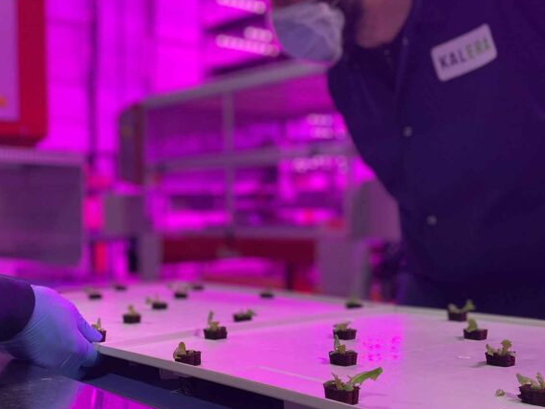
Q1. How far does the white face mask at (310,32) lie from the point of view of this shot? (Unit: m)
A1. 1.67 m

